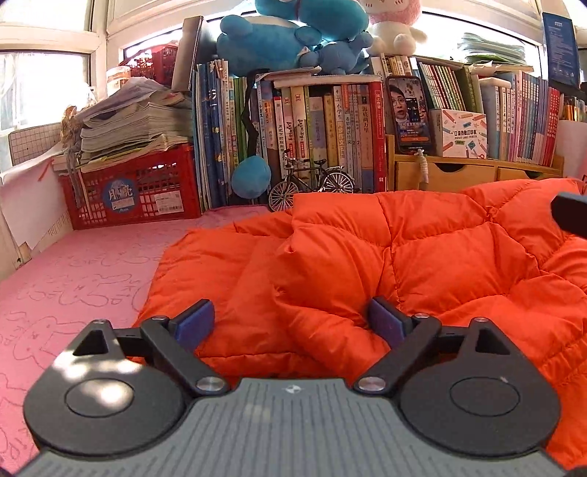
[request] Compute the depth of the surface at (x=264, y=189) in camera coordinates.
[reply] around 47.3cm
[request] How much distance separates the camera from the surface at (x=371, y=142)?
[reply] around 47.9cm
[request] Tell me how far it is between the surface at (x=304, y=188) and the surface at (x=476, y=182).
[reply] around 34.9cm
[request] Measure how far the surface at (x=281, y=70) and the surface at (x=371, y=142) are from each other.
[reply] around 21.8cm
[request] Work out how far the surface at (x=281, y=70) is from the camera's viewpoint.
[reply] around 44.5cm
